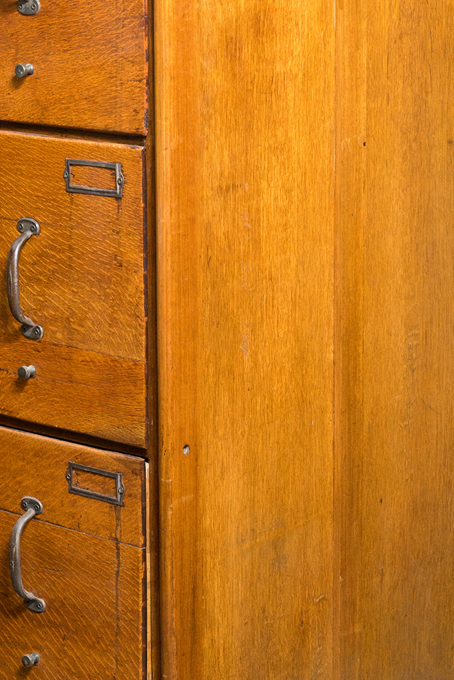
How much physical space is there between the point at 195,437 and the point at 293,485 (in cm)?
27

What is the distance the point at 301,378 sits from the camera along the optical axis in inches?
101

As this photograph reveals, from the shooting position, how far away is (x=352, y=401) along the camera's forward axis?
2.67 meters

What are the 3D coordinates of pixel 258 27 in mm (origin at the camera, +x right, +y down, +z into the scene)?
(42, -430, 2378)

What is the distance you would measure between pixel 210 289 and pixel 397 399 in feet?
1.73

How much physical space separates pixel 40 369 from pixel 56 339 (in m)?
0.06

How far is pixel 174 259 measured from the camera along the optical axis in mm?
2286

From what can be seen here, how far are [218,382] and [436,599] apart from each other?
74 cm

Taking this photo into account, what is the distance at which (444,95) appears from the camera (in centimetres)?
276

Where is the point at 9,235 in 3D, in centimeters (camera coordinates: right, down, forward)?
(-31, -15, 243)

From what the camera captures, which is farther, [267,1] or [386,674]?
[386,674]

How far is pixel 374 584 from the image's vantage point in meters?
2.78

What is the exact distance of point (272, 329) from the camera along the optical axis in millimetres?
2498

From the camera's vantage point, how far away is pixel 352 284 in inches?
103

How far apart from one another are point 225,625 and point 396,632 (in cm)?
46

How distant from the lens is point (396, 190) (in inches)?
106

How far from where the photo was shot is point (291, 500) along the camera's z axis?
8.48 ft

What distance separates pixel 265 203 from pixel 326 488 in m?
0.48

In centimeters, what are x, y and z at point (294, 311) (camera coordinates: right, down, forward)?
(10, -4, 253)

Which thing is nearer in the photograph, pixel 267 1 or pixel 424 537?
pixel 267 1
